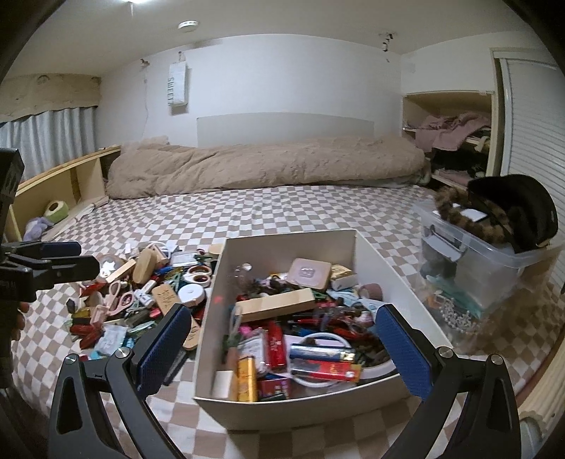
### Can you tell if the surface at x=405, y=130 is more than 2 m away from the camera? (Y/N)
N.

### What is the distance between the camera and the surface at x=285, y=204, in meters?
About 0.857 m.

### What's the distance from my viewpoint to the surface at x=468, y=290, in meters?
About 0.241 m.

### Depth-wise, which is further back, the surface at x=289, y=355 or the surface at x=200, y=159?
The surface at x=200, y=159.

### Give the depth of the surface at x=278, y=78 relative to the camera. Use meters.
About 1.060 m.

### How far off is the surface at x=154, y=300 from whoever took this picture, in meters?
About 0.365 m.

